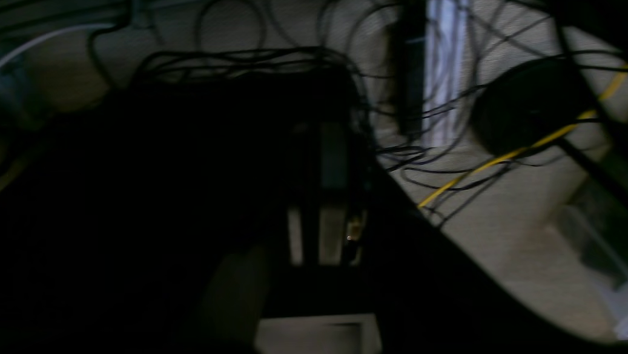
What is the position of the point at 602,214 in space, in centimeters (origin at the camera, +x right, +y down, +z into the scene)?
(69.3, 9.0, 76.5)

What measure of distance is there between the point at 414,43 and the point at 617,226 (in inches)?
25.82

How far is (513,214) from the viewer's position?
87.3cm

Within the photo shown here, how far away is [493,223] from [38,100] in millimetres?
1116

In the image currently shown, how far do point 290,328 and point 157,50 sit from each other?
57.7 centimetres

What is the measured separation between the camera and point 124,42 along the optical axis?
61.6 cm

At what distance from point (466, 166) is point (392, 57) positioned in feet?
1.096

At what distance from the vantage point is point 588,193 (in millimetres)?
798

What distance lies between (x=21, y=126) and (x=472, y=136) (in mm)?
935

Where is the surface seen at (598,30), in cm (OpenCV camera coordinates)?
(15.1, -7.8, 16.5)

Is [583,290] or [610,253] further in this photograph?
[583,290]

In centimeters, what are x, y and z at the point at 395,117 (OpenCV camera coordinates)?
(16.5, -12.1, 65.8)

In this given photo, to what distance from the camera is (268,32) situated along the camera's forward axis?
60.1 centimetres

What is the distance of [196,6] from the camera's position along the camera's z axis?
576 millimetres

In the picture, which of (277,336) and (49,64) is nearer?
(277,336)

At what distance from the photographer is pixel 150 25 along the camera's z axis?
23.52 inches

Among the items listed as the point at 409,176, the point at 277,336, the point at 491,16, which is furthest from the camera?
the point at 409,176

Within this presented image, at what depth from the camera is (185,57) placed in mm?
631

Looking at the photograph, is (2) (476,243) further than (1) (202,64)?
Yes

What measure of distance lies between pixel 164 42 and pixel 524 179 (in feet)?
2.854

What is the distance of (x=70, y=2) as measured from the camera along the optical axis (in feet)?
1.722

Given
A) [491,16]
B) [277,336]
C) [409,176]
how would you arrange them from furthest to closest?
[409,176], [491,16], [277,336]

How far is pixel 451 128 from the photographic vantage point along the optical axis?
664 millimetres
